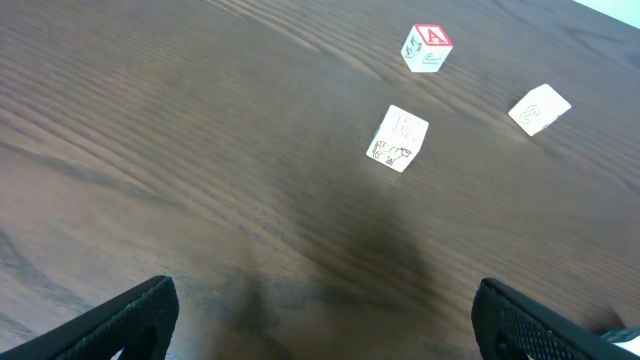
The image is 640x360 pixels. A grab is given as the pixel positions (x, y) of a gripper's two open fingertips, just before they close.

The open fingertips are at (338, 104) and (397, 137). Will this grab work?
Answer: No

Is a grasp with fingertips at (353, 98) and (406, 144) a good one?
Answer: No

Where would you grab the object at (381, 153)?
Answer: [[359, 131], [423, 162]]

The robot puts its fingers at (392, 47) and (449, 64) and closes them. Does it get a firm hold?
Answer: Yes

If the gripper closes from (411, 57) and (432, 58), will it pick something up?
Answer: No

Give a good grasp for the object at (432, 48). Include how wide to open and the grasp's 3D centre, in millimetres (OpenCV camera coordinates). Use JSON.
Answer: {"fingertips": [[387, 53], [453, 61]], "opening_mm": 70, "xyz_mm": [94, -117, 306]}

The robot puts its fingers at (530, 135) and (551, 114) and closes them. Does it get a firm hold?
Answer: Yes

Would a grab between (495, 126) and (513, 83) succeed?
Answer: No

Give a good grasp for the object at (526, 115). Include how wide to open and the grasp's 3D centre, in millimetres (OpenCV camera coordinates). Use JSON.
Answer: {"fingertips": [[500, 91], [554, 149]], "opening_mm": 71, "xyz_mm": [187, -57, 295]}

